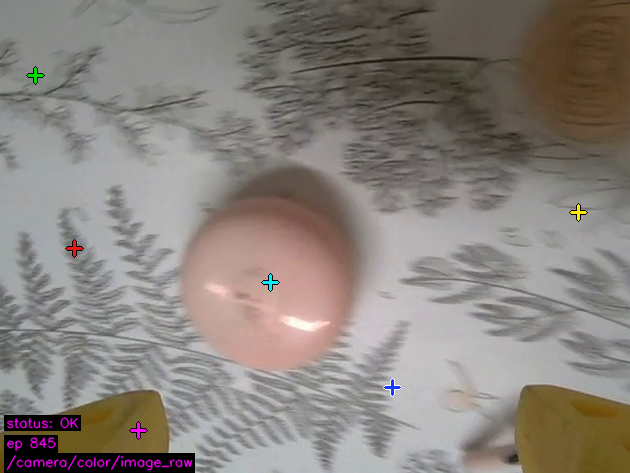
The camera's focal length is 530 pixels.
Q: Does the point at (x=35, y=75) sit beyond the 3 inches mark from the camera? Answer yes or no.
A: yes
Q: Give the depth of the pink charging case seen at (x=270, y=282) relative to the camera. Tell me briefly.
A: Around 5 inches.
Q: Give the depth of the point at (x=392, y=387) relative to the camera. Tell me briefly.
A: Approximately 6 inches.
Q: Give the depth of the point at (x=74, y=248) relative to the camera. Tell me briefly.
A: Roughly 7 inches.
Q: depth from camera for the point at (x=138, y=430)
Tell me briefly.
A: The depth is 3 inches.
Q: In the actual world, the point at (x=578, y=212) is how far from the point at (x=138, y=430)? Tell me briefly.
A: It comes to 5 inches.
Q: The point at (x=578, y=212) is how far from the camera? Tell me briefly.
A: Estimated at 5 inches.
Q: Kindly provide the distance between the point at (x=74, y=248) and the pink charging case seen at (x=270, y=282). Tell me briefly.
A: Straight line: 3 inches.
